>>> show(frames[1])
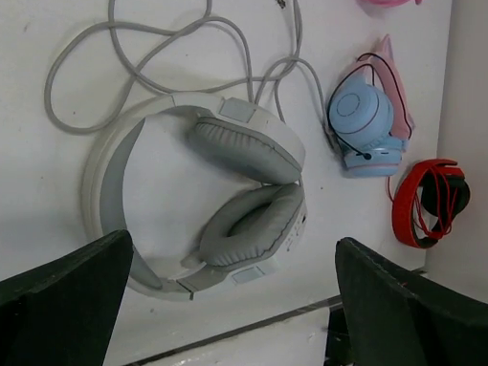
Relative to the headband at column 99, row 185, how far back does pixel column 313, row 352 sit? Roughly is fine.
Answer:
About 27 cm.
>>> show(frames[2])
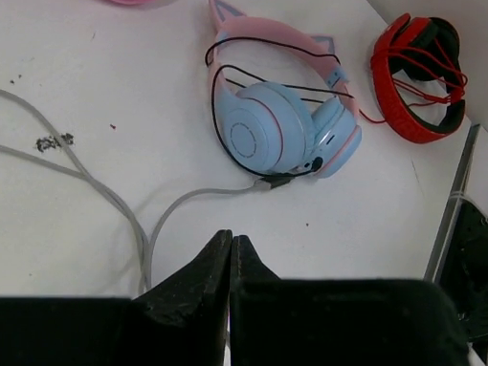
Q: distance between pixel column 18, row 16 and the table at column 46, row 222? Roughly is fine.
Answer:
Around 18 cm, point to point.
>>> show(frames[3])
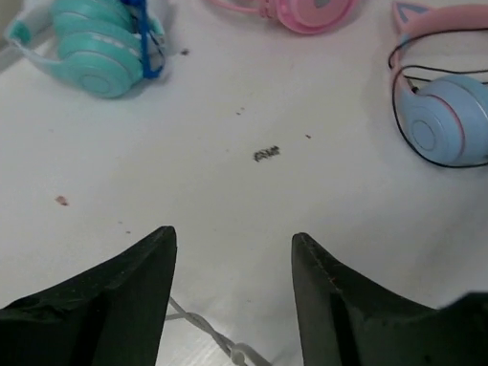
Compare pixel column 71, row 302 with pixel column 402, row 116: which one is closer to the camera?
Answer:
Pixel column 71, row 302 is closer.
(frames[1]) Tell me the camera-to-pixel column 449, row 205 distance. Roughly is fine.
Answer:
It's roughly 71 cm from the lens.
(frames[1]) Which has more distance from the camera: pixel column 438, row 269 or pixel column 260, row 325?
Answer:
Pixel column 438, row 269 is further away.
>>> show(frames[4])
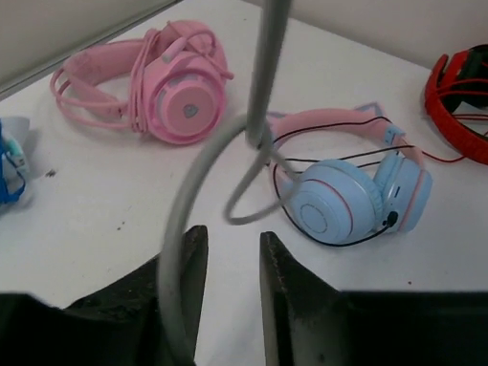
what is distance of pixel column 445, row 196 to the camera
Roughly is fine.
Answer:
I'd estimate 45 cm.
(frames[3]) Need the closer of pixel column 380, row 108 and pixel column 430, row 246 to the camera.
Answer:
Pixel column 430, row 246 is nearer.
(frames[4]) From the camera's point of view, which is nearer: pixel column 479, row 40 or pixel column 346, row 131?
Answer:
Pixel column 346, row 131 is nearer.
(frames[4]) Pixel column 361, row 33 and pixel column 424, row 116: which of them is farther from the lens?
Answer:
Pixel column 361, row 33 is the farther one.
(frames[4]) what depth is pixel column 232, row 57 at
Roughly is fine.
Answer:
About 61 cm from the camera.
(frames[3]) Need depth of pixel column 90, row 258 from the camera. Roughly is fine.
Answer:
I'd say 37 cm.
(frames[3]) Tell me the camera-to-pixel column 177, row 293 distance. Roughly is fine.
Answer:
It's roughly 35 cm from the lens.
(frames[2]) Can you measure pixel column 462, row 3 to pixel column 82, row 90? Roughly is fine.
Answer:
My estimate is 56 cm.
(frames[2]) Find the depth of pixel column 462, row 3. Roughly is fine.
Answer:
57 cm.
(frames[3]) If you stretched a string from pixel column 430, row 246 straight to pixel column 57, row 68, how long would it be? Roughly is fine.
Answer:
That's roughly 42 cm.
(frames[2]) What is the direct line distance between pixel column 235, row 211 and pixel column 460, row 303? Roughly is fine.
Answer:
Best guess: 32 cm.
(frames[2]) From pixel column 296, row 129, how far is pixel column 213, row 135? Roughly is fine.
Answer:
They're about 9 cm apart.
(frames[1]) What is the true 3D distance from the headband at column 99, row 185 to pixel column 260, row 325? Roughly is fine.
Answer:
That's roughly 29 cm.
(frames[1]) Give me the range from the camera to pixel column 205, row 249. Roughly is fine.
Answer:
About 35 cm.
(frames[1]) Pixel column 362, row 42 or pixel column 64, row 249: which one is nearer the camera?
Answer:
Going with pixel column 64, row 249.
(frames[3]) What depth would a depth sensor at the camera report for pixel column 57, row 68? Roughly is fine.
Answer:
Looks like 40 cm.
